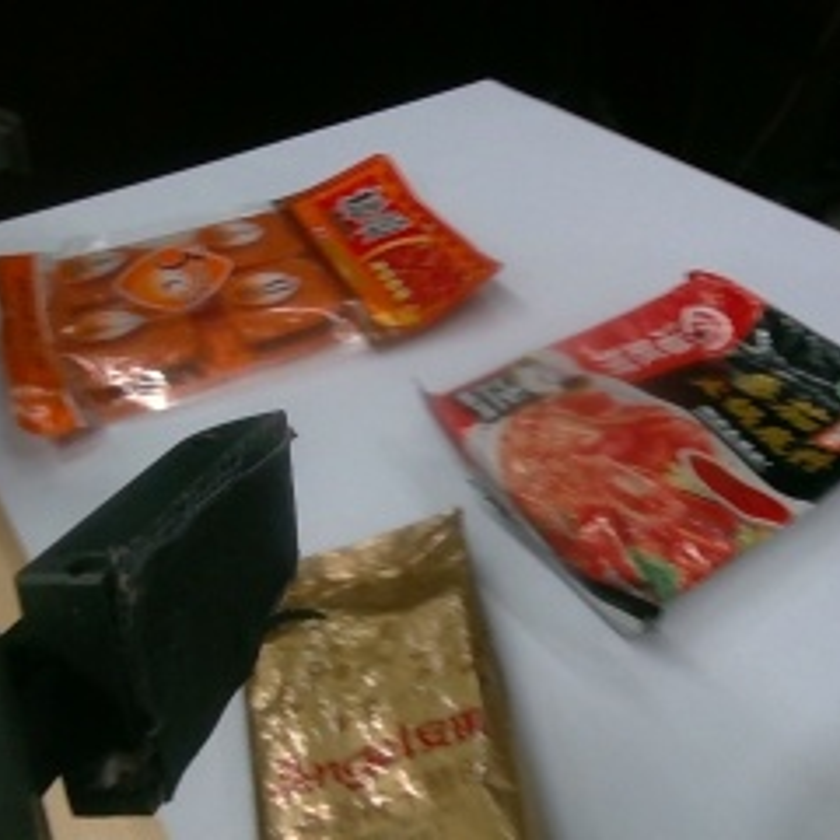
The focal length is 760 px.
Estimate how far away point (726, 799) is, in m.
0.248
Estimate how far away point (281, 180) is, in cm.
56.1
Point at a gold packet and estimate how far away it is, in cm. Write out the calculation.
Pixel: (379, 708)
Opposite edges: (253, 724), (496, 672)
Size in the image = √((496 − 253)² + (724 − 672)²) = 249 px
Physical size ≈ 7.9 cm
Distance from the camera = focal length × physical size ÷ size in the image = 760 × 7.9 ÷ 249 = 24.1 cm
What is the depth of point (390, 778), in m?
0.228
